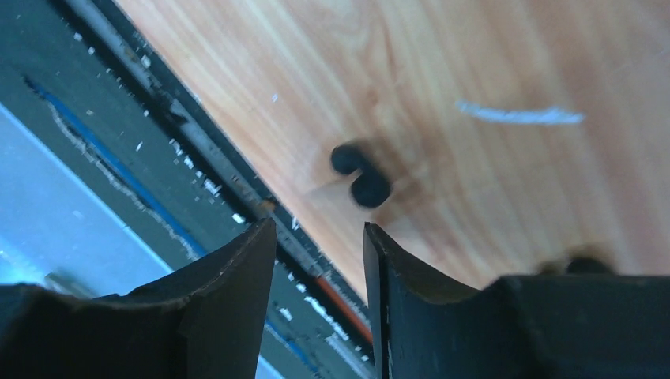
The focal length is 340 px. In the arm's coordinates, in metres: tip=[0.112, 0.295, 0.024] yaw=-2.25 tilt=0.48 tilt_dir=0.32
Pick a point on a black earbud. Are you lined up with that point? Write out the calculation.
Black earbud: at (370, 185)
Where the gripper would land: (330, 210)
Error right in the picture ~ 0.020 m
Error up in the picture ~ 0.021 m
Picture right, in the arm's axes = (cos(yaw), sin(yaw)) = (cos(-2.25), sin(-2.25)) = (-0.628, -0.778)
Picture up, in the arm's axes = (-sin(yaw), cos(yaw)) = (0.778, -0.628)
Move = error right * picture right + error up * picture up = 0.020 * (-0.628, -0.778) + 0.021 * (0.778, -0.628) = (0.004, -0.029) m
New position = tip + move = (0.112, 0.295) + (0.004, -0.029) = (0.116, 0.266) m
Length of the move = sqrt(0.004**2 + (-0.029)**2) = 0.029 m
Lined up (within 0.02 m)? 0.029 >= 0.02, so no
